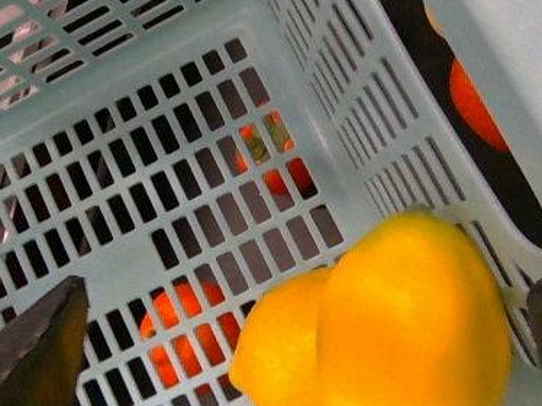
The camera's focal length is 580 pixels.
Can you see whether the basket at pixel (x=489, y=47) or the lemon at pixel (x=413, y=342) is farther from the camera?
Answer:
The lemon.
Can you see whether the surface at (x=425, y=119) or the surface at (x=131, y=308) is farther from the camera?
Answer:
The surface at (x=131, y=308).
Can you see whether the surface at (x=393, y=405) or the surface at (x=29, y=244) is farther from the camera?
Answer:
The surface at (x=29, y=244).
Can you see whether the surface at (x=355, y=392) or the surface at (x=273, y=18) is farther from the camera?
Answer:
The surface at (x=273, y=18).
